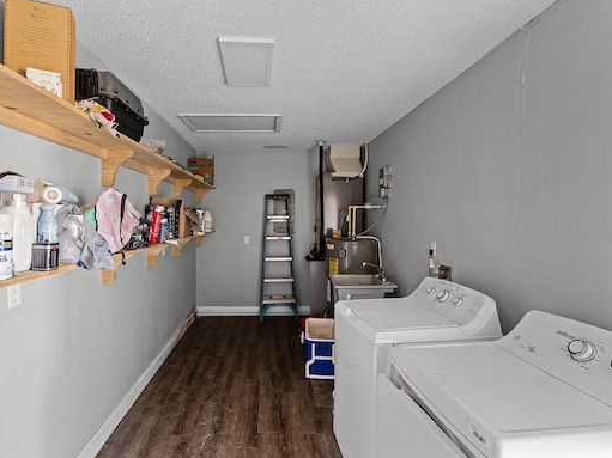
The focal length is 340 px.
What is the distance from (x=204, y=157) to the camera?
14.1 feet

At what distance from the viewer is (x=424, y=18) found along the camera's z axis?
150 cm

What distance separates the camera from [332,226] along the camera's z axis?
4138mm

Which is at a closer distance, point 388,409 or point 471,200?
point 388,409

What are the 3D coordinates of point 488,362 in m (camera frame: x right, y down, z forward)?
(0.63, 0.47, 1.27)

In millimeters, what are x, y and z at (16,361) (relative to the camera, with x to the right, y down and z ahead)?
(-1106, 506, 1253)

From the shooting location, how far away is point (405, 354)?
1.35 m

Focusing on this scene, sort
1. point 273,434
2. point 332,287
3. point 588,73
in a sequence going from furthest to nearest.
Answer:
point 332,287
point 273,434
point 588,73

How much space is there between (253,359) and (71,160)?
231 centimetres

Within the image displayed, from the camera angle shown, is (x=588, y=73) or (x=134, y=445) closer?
(x=588, y=73)

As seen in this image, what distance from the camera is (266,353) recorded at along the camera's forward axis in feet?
10.9

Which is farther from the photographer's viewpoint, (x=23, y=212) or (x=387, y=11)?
(x=387, y=11)

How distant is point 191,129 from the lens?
10.6 ft

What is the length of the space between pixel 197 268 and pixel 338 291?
7.20ft

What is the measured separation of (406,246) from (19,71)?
8.72 feet

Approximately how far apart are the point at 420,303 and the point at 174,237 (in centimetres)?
184

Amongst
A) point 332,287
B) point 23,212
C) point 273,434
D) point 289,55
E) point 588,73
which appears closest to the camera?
point 23,212

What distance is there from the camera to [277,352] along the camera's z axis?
3.37 m

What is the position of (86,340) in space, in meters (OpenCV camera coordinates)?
(-1.15, 0.58, 1.75)

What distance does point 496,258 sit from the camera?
181cm

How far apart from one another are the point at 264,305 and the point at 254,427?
2.26 metres

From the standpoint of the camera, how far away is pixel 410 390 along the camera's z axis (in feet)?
4.27

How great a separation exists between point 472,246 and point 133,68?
2.19 metres
